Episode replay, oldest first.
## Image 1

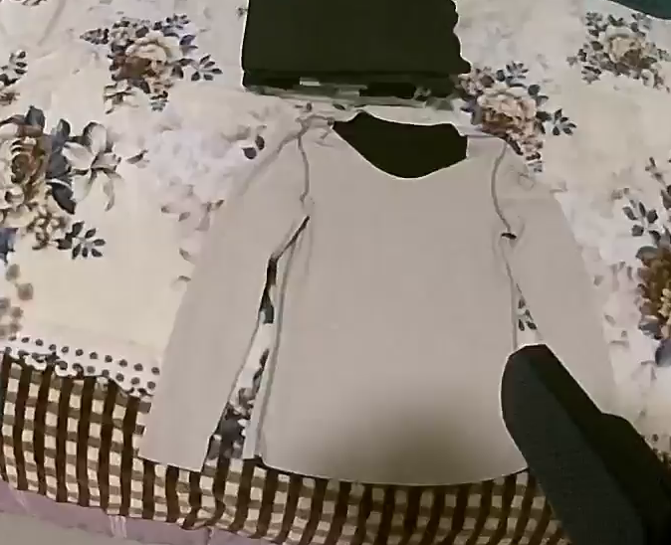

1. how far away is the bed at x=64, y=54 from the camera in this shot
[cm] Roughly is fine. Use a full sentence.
The z-distance from the camera to the bed at x=64, y=54 is 90 cm.
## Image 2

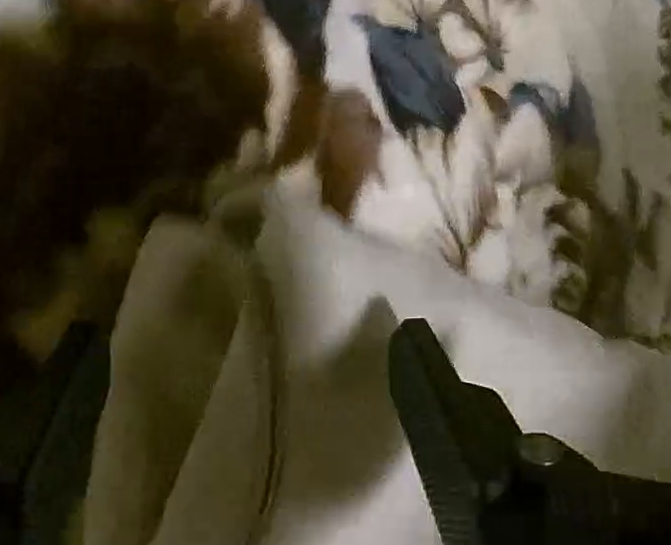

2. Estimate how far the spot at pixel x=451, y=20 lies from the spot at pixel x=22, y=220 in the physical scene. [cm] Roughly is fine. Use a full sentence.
The actual distance between the spot at pixel x=22, y=220 and the spot at pixel x=451, y=20 is close to 17 cm.
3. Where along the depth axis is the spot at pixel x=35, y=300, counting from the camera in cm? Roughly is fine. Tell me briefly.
The depth of the spot at pixel x=35, y=300 is 13 cm.
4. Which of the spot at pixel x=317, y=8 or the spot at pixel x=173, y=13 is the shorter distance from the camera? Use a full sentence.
The spot at pixel x=317, y=8 and the spot at pixel x=173, y=13 differ in depth, and the closer of them is the spot at pixel x=173, y=13.
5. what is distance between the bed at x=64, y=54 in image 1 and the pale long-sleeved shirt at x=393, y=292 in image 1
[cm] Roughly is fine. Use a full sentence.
The real-world distance between the bed at x=64, y=54 in image 1 and the pale long-sleeved shirt at x=393, y=292 in image 1 is approximately 66 cm.
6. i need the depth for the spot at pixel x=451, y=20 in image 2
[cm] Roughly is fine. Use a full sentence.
From the look of it, the spot at pixel x=451, y=20 in image 2 is 21 cm from the camera.
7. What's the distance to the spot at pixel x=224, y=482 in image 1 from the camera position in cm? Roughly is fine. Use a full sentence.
The camera sees the spot at pixel x=224, y=482 in image 1 at a depth of 67 cm.
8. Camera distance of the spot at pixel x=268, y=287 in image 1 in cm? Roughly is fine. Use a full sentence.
The depth of the spot at pixel x=268, y=287 in image 1 is 77 cm.
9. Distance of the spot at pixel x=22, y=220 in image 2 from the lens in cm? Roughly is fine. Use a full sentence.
Looking through the camera, the spot at pixel x=22, y=220 in image 2 is about 13 cm away.
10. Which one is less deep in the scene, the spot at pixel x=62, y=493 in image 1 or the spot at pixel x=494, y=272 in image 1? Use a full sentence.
Of the spot at pixel x=62, y=493 in image 1 and the spot at pixel x=494, y=272 in image 1, the camera is closer to the spot at pixel x=62, y=493 in image 1.
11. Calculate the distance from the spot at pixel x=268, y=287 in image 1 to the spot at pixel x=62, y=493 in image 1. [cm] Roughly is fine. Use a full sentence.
The estimated distance from the spot at pixel x=62, y=493 in image 1 to the spot at pixel x=268, y=287 in image 1 is 37 cm.
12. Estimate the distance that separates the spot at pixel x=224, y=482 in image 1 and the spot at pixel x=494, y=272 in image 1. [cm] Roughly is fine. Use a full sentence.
Measured point to point, the spot at pixel x=224, y=482 in image 1 and the spot at pixel x=494, y=272 in image 1 are 43 cm apart.
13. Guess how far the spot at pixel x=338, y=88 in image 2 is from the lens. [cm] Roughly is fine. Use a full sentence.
Seen from the camera, the spot at pixel x=338, y=88 in image 2 lies at a depth of 18 cm.
